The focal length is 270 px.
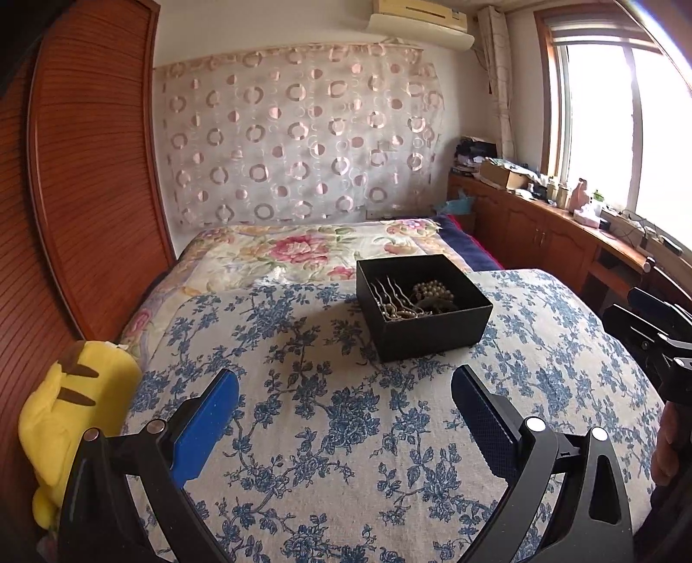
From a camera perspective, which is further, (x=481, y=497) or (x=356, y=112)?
(x=356, y=112)

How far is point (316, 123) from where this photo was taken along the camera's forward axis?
67.34 inches

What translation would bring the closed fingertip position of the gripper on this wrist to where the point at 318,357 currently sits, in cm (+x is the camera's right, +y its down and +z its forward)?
(-2.9, 3.3, 15.1)

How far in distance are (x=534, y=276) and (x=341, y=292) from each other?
374 millimetres

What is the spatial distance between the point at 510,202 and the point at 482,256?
26.55 inches

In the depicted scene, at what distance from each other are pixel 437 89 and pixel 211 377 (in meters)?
2.435

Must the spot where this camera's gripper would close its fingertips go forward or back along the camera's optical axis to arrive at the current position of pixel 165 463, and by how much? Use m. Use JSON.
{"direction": "back", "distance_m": 0.084}

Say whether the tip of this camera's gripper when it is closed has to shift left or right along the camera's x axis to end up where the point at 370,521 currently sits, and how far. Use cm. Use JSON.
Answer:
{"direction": "right", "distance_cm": 1.8}

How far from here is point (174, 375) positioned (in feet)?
0.816

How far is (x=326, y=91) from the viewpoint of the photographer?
157.1 cm

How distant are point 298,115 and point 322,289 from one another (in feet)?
6.133

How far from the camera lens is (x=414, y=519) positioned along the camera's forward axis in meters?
0.138

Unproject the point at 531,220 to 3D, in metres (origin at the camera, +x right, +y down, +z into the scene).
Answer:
(1.121, -0.448, 1.277)

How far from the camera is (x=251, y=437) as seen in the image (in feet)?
0.654

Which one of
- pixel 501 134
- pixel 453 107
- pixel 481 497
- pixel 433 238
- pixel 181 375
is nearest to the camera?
pixel 481 497

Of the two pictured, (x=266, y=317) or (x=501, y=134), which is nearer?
(x=266, y=317)

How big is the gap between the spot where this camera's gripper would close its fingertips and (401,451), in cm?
12.0

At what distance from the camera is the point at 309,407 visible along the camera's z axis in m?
0.229

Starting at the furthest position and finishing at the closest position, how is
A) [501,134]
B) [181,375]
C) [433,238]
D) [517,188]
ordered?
[501,134], [517,188], [433,238], [181,375]

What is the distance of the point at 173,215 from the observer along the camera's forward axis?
1847 mm

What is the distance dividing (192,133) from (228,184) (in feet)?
1.812

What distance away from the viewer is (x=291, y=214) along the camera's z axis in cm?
207.5

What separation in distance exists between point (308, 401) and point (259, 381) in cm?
5.7

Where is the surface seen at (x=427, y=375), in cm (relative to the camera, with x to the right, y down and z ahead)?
(8.4, 8.2, 25.7)

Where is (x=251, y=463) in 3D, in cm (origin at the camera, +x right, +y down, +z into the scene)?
(-7.8, 13.9, 17.8)

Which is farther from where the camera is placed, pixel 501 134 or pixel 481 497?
pixel 501 134

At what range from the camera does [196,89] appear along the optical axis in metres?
1.338
